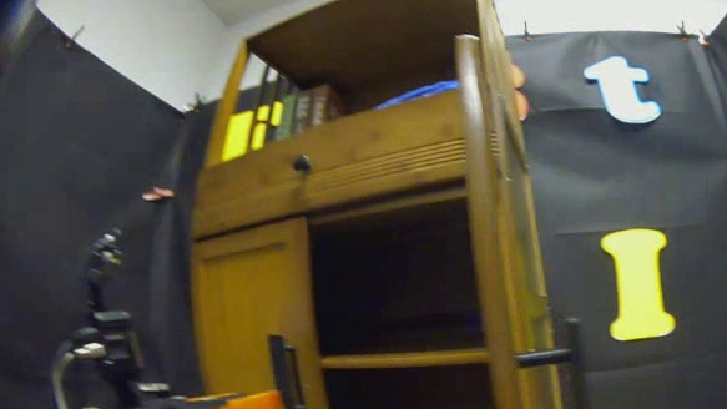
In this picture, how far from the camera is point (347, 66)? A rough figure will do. 102 centimetres
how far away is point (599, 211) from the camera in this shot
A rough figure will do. 86 centimetres
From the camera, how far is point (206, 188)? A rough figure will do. 71 centimetres
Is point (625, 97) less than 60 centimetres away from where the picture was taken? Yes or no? no
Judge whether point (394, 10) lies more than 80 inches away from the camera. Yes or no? no
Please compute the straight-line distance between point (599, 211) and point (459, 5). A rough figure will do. 66 centimetres
